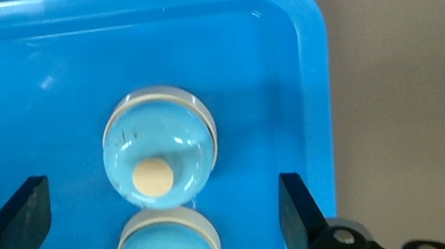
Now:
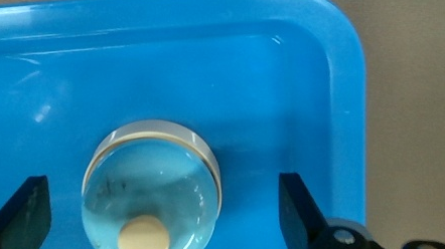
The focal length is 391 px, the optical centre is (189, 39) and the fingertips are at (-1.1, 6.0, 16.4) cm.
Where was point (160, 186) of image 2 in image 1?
[165, 137]
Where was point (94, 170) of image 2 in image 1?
[112, 126]
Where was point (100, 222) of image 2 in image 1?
[118, 165]
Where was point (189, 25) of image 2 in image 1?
[183, 5]
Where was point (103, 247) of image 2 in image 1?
[121, 186]
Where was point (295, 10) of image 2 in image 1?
out of view
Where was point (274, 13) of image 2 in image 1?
out of view
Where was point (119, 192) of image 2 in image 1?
[132, 142]
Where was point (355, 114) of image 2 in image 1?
[320, 74]
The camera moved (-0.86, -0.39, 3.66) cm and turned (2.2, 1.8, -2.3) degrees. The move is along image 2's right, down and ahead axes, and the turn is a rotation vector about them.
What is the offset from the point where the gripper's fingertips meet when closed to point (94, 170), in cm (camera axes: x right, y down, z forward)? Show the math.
In image 1: (112, 126)
Lens distortion: small
Corrected for the turn = (112, 126) rotated by (-2.2, -1.8, 2.3) degrees = (95, 139)
Parallax in y = 139 - 170 = -31 px
Pixels from centre = 139 - 39 = 100 px
Depth = (focal length × move down - pixels from centre × move ahead) / parallax = (391 × (-0.39) - 100 × 3.66) / (-31) = (-152.49 - 366) / (-31) = -518.49 / (-31) = 16.7 cm
Right of the camera = (x - centre x) × depth / focal length = (94 - 189) × 16.7 / 391 = -4.1 cm
Down from the camera = (y - centre y) × depth / focal length = (170 - 39) × 16.7 / 391 = 5.6 cm
Offset = (right, down, depth) - fingertips = (-4.1, 5.6, 16.7) - (-1.1, 6.0, 16.4) = (-3.0, -0.4, 0.3) cm
If I closed now, would that point be between the fingertips? maybe
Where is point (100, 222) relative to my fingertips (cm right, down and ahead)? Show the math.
In image 1: (118, 165)
Lens distortion: small
Corrected for the turn = (118, 165) rotated by (-2.2, -1.8, 2.3) degrees = (99, 179)
Parallax in y = 179 - 222 = -43 px
Pixels from centre = 179 - 39 = 140 px
Depth = (focal length × move down - pixels from centre × move ahead) / parallax = (391 × (-0.39) - 140 × 3.66) / (-43) = (-152.49 - 512.4) / (-43) = -664.89 / (-43) = 15.5 cm
Right of the camera = (x - centre x) × depth / focal length = (100 - 189) × 15.5 / 391 = -3.5 cm
Down from the camera = (y - centre y) × depth / focal length = (222 - 39) × 15.5 / 391 = 7.3 cm
Offset = (right, down, depth) - fingertips = (-3.5, 7.3, 15.5) - (-1.1, 6.0, 16.4) = (-2.4, 1.3, -0.9) cm
If I closed now, would that point be between the fingertips? maybe
